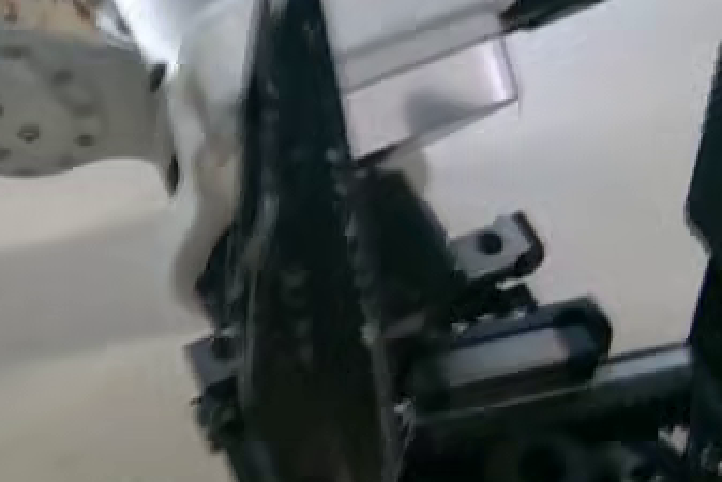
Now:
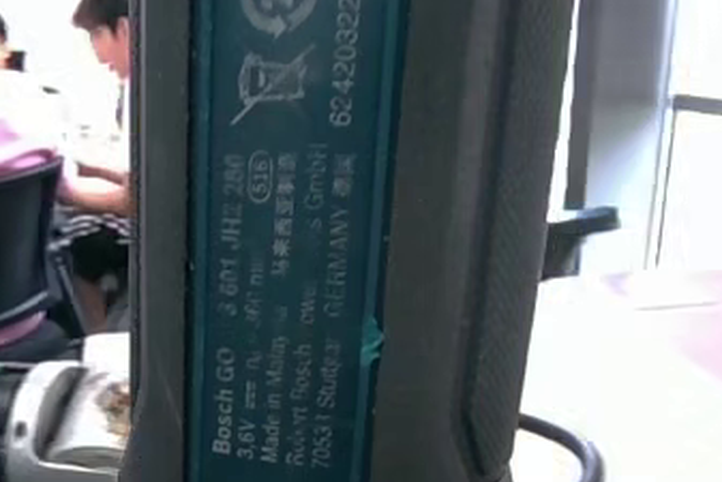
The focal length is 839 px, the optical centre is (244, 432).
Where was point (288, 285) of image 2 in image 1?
moved
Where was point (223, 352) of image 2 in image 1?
moved
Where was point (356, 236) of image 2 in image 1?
moved
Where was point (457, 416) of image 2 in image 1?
moved
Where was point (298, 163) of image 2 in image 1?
out of view
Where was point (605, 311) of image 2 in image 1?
out of view
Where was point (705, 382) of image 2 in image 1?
out of view
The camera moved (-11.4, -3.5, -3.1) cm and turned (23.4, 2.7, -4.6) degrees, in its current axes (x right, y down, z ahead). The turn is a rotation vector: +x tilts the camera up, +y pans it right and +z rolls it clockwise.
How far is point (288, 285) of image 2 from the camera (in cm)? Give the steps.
Same point in image 1: it moved, so can't triangulate
Estimated depth ≈ 6.3 cm
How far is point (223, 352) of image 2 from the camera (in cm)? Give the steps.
Same point in image 1: it moved, so can't triangulate
Estimated depth ≈ 6.6 cm
